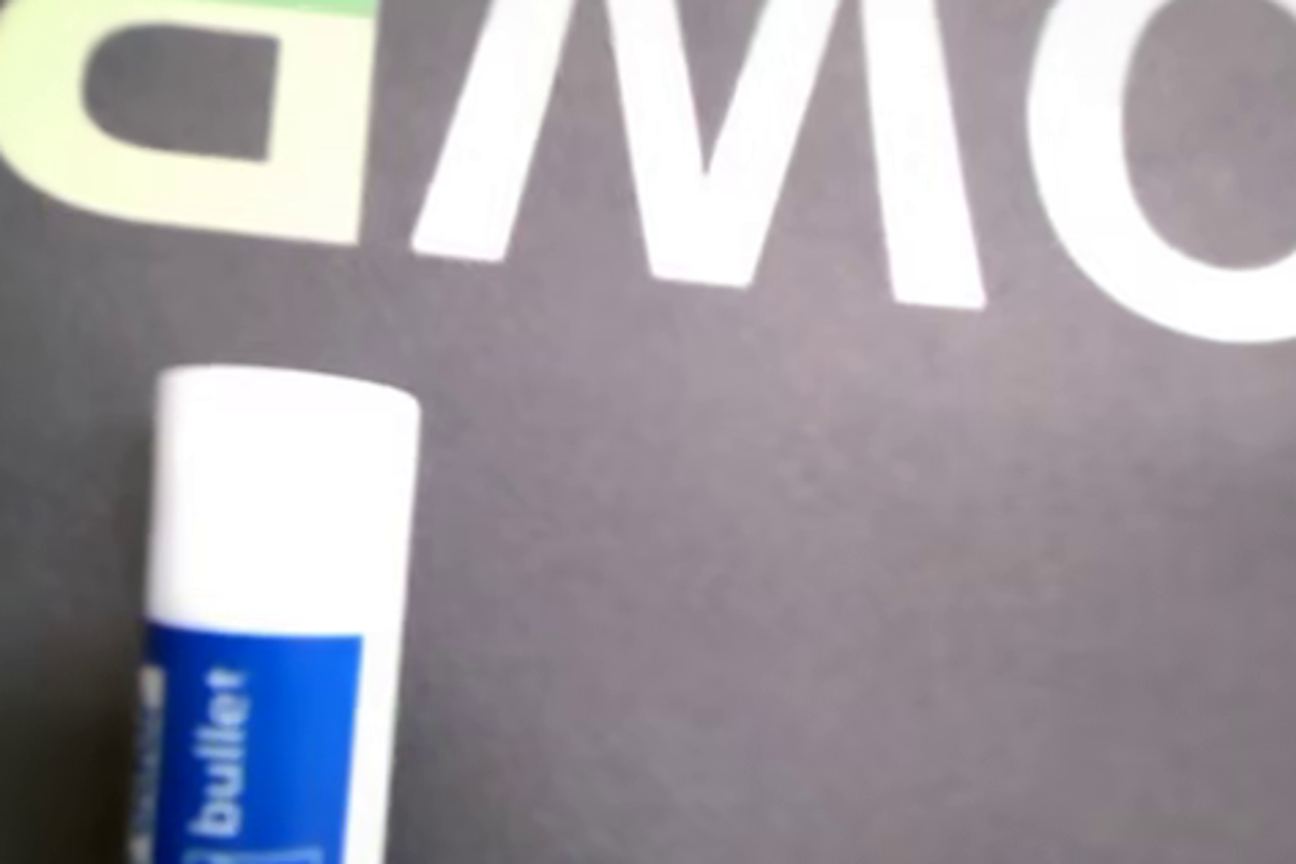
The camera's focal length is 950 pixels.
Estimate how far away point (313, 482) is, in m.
0.065
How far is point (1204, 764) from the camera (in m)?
0.088
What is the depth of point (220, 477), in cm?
6.5
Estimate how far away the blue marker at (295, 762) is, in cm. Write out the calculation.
Physical span ≈ 1.7 cm
Edges: (139, 752), (390, 769)
Apparent span = √((390 - 139)² + (769 - 752)²) = 252 px
Depth = focal length × physical span / apparent span = 950 × 1.7 / 252 = 6.4 cm
